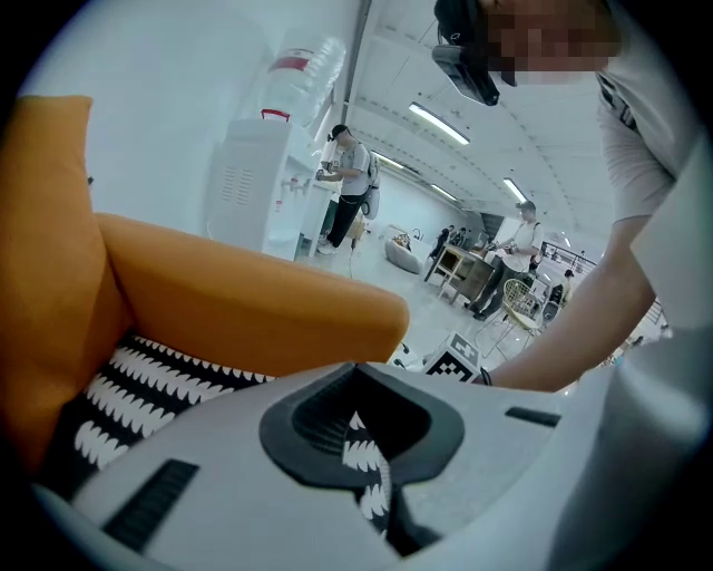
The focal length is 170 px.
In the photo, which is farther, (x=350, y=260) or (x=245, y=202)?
(x=350, y=260)

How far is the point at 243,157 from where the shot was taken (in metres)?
0.413

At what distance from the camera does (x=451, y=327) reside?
161.4cm

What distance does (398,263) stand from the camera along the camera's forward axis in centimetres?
291.0

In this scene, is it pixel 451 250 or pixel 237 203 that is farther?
pixel 451 250

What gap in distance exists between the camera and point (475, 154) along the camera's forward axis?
239.0 centimetres

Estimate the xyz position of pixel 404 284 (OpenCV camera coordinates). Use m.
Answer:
(0.640, 0.027, 2.204)

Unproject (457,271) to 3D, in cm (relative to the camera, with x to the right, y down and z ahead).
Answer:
(135.3, -15.4, 207.5)

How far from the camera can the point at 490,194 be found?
11.215 feet

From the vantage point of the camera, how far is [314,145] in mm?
541

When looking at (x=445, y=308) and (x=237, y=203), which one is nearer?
(x=237, y=203)

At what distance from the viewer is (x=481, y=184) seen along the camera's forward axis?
3.232 metres

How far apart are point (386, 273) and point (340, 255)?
680mm

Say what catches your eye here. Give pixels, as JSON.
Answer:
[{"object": "patterned blanket", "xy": [135, 386]}]

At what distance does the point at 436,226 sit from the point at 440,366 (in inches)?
206.12

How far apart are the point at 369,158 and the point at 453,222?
4102 millimetres

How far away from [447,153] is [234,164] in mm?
3861

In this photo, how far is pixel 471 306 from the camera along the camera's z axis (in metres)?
2.239
